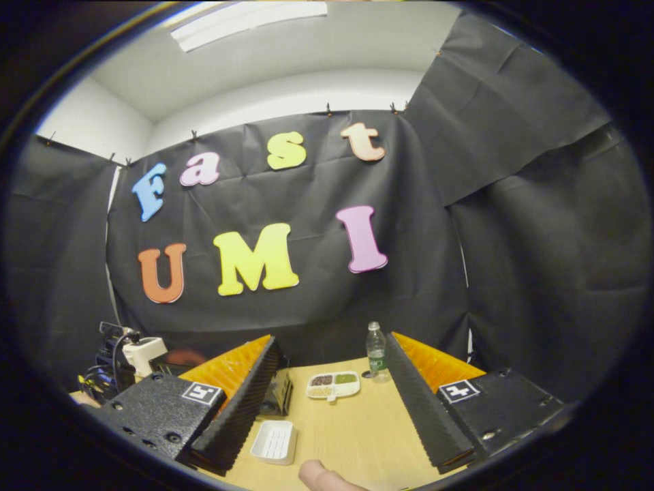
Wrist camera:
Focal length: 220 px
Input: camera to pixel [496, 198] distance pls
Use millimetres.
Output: 590
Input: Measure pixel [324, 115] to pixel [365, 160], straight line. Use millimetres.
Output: 466
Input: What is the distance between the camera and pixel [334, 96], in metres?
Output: 1.25
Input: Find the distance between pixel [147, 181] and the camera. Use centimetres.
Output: 93
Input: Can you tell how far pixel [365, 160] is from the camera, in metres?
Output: 1.02
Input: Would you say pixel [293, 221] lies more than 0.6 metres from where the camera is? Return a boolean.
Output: True
